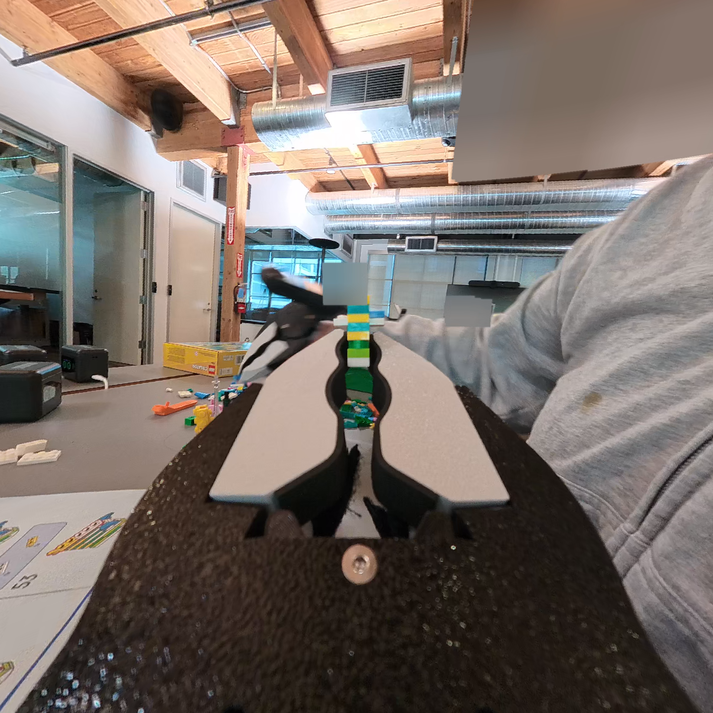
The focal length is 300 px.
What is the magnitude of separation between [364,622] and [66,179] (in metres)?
4.715

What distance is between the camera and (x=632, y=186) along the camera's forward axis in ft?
12.452

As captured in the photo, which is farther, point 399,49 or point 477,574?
point 399,49

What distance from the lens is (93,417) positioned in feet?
1.247

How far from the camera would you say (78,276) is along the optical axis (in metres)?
3.995

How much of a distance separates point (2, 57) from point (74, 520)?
15.337 feet

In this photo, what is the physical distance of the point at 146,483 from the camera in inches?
9.77

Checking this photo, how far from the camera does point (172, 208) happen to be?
169.78 inches

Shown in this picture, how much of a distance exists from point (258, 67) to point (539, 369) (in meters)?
4.307

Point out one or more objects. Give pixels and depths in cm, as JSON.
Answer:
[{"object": "orange brick separator", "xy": [173, 407], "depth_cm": 42.8}, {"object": "yellow box", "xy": [204, 357], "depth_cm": 68.8}, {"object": "green plate", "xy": [358, 380], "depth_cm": 67.8}, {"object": "grey table", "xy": [116, 436], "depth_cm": 33.1}, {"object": "instruction booklet", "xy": [46, 540], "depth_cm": 17.9}]

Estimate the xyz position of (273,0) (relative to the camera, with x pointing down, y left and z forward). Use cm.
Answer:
(-253.2, 58.8, 212.8)

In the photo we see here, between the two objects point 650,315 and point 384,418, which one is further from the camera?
point 650,315

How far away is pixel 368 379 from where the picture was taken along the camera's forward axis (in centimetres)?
66.7

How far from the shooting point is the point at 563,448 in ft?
0.733

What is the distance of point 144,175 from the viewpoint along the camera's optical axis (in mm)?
3888

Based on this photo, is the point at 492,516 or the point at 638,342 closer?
the point at 492,516

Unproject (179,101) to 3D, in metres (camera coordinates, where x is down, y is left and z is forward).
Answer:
(-3.165, 2.200, 3.719)

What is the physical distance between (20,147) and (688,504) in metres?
4.804
